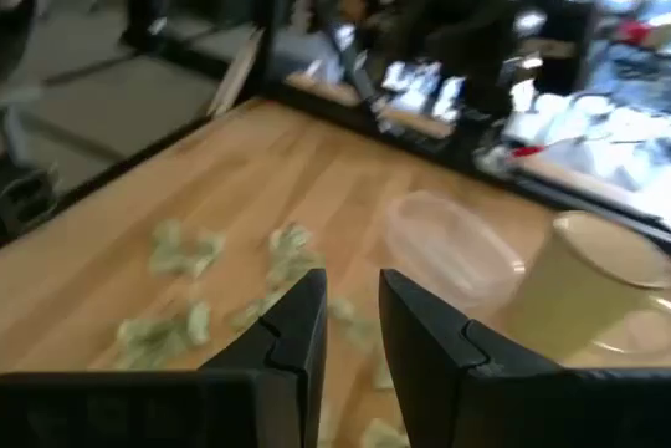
Q: How far forward must the end effector still travel before its fingertips draw level with the cup? Report lengths in cm. Write numbers in words.
A: nineteen centimetres
Q: Side of the cup with respect to the end effector: left or right?
A: right
